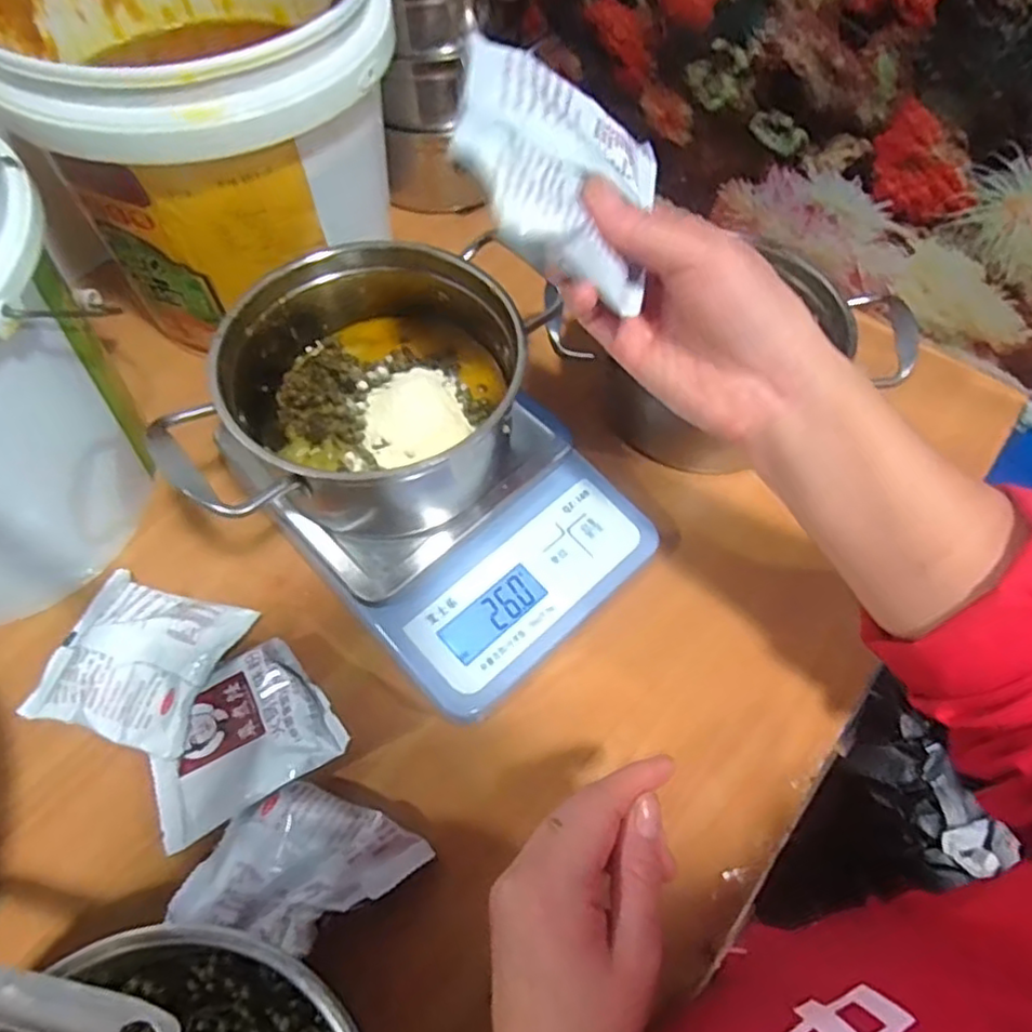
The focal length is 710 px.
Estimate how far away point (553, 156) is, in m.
0.271
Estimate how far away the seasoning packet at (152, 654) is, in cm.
36.8
